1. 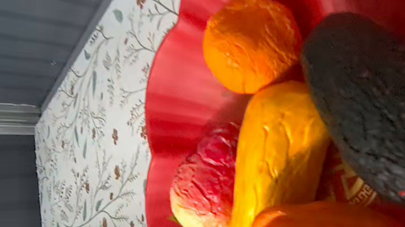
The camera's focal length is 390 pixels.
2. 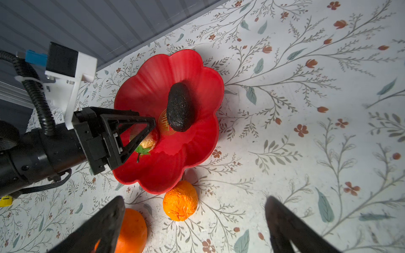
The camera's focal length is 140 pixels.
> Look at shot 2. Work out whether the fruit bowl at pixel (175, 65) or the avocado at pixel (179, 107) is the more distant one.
The fruit bowl.
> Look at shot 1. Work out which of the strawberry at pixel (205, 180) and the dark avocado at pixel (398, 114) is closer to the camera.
The dark avocado.
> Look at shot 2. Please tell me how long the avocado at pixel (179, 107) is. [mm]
88 mm.
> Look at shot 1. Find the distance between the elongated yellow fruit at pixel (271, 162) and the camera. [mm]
190 mm.
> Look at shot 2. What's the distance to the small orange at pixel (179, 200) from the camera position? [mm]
196 mm.
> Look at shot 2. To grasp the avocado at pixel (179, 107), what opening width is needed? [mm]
48 mm.
